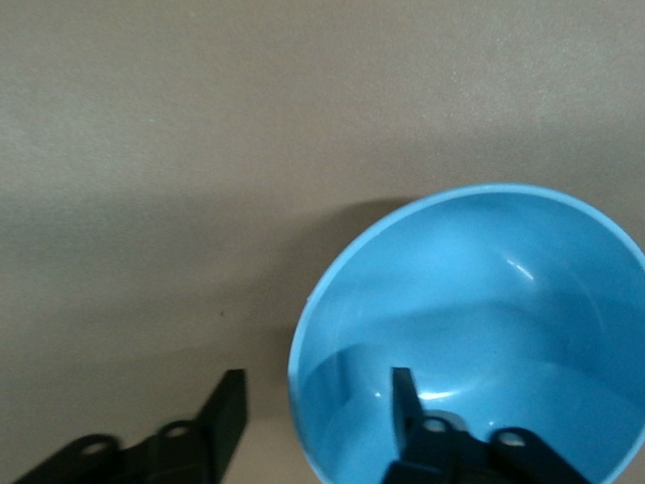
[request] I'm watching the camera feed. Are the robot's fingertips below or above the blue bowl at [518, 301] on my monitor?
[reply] In the image, the robot's fingertips are below the blue bowl at [518, 301].
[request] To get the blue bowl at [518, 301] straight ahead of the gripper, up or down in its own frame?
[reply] To aim directly at the blue bowl at [518, 301], the end effector must shift, in its own frame, up.
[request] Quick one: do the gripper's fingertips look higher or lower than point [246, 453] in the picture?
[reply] In the picture, the gripper's fingertips appear higher than point [246, 453].
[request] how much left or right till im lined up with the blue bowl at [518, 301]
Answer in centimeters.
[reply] The side offset from the fingertips to the blue bowl at [518, 301] works out to 8.7 cm to the right.
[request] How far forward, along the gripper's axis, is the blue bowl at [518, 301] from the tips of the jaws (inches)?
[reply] To be level with the blue bowl at [518, 301], the gripper must still advance 0.8 in.
